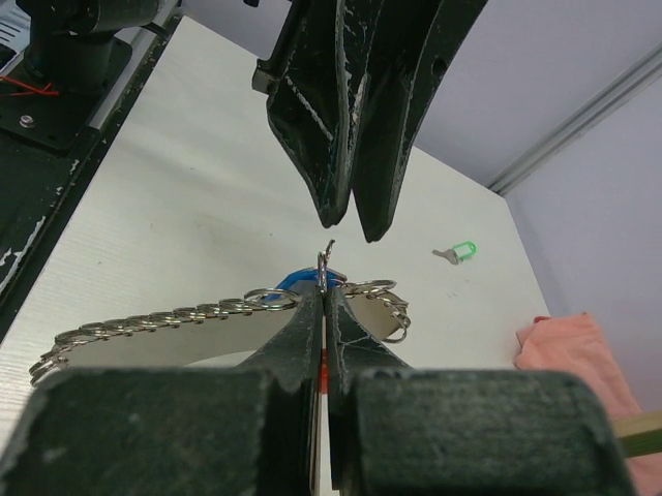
> Tell me the distance from the camera to pixel (403, 215).
[A] 11.7 inches [B] 23.7 inches
B
> Next: pixel (2, 332) or pixel (627, 145), which is closer to the camera?
[A] pixel (627, 145) [B] pixel (2, 332)
B
> Determine whether pixel (552, 160) or pixel (120, 200) is closer to the camera.
[A] pixel (120, 200) [B] pixel (552, 160)
A
> How much distance separates the camera from pixel (114, 148)?
[A] 15.2 inches [B] 23.9 inches
A
> Find the distance between pixel (88, 206) and the camera.
[A] 24.8 inches [B] 13.3 inches
B
> How far apart, point to point, are pixel (88, 206) and pixel (627, 145)?
[A] 21.2 inches [B] 72.5 inches [C] 48.1 inches [D] 31.9 inches
D
> Compute the norm of the vector from pixel (2, 332) to pixel (114, 148).
[A] 23.9 inches [B] 16.5 inches [C] 11.3 inches [D] 7.8 inches
D
